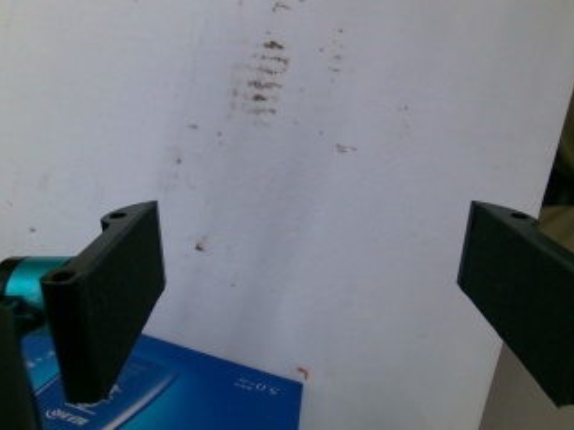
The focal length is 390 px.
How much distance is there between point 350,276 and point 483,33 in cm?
22.1

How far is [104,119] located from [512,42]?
1.121ft

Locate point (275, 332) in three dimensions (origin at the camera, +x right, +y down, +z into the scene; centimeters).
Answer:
(-1.0, 9.8, 32.4)

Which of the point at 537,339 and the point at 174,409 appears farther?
the point at 174,409

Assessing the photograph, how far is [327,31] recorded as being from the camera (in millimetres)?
320

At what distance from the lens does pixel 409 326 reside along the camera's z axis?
12.43 inches

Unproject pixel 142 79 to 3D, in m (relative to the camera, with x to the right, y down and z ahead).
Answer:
(-0.125, -0.117, 0.332)

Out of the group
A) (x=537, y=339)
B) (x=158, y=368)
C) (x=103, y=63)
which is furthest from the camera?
(x=103, y=63)

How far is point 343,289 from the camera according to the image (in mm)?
320

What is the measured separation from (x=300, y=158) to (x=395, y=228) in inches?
3.77

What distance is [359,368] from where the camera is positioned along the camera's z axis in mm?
319

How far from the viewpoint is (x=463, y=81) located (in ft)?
1.023

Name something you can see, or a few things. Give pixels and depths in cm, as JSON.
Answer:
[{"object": "blue box", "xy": [194, 395], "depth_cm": 26.9}]

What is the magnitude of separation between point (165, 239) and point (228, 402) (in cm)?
14.1

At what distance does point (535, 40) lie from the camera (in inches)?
12.11

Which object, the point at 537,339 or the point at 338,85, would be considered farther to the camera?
the point at 338,85

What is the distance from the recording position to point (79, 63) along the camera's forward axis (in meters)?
0.337

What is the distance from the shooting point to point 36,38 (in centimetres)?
34.0
